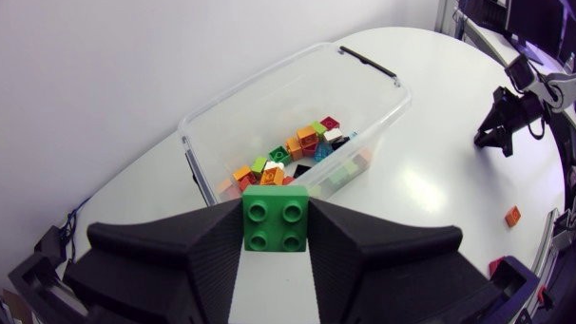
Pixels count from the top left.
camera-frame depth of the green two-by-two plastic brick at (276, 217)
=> It's about 10.2 cm away.
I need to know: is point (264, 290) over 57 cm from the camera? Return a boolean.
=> false
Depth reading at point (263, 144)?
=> 39.0 cm, roughly.
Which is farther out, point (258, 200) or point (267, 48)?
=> It would be point (267, 48).
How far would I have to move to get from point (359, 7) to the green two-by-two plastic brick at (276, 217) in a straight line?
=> That's roughly 82.2 cm.
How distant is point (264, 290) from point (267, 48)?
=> That's roughly 57.6 cm.
